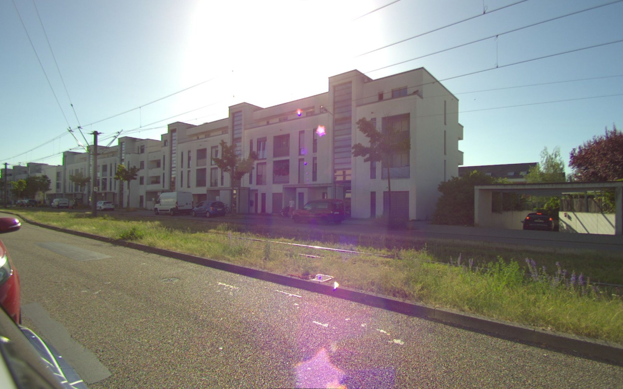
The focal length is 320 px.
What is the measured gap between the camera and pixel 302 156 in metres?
33.4

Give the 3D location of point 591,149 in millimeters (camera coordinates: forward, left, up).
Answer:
(24039, -21145, 3146)

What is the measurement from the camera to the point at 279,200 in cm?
3523

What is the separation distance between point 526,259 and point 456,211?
52.6 ft

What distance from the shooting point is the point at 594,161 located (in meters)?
23.5

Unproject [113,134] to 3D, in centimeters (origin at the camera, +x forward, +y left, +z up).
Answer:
(2823, 1685, 497)

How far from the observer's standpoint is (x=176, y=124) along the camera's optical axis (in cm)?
4933

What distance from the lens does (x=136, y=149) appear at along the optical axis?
201ft

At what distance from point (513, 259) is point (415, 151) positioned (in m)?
18.1

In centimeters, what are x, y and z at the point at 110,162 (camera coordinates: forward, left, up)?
(6454, 3905, 598)

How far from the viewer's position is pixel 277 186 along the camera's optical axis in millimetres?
35248

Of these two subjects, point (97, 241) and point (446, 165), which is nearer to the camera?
point (97, 241)

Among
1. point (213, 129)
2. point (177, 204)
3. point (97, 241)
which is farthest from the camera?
point (213, 129)

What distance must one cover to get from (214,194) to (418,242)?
1210 inches

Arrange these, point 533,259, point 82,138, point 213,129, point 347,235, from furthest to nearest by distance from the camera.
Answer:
point 213,129 > point 82,138 > point 347,235 > point 533,259

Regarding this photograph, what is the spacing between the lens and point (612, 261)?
8.22 meters

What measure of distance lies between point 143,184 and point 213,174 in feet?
76.7

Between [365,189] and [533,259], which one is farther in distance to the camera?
[365,189]

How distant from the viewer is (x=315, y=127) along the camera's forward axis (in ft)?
105

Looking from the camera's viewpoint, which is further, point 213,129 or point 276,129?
point 213,129

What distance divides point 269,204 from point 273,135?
7.50m

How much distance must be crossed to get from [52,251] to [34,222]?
46.4 feet

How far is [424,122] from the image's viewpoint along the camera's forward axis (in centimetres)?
2697
